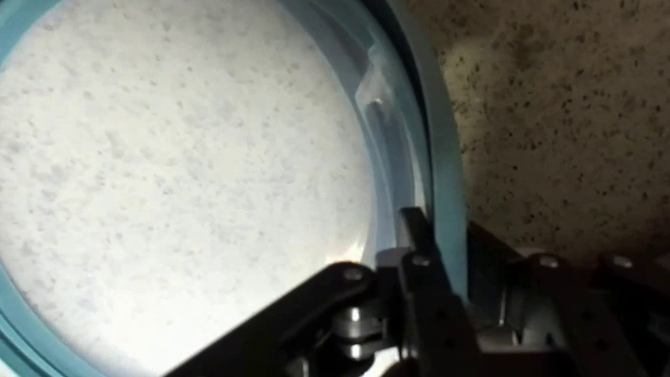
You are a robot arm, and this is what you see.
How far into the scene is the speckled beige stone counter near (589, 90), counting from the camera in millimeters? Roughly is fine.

222 mm

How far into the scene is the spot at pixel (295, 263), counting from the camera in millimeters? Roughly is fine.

250 mm

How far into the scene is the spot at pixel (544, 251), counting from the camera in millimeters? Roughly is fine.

251 mm

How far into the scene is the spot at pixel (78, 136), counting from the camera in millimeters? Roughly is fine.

226 mm

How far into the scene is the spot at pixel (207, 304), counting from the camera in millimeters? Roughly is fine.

258 mm

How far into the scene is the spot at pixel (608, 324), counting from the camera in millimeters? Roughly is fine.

93 mm

